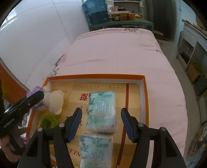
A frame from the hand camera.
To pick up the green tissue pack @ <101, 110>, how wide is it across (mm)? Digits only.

50

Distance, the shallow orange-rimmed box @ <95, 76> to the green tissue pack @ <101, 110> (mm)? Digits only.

85

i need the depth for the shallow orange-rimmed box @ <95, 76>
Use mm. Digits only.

188

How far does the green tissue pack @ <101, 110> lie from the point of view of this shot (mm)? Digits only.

135

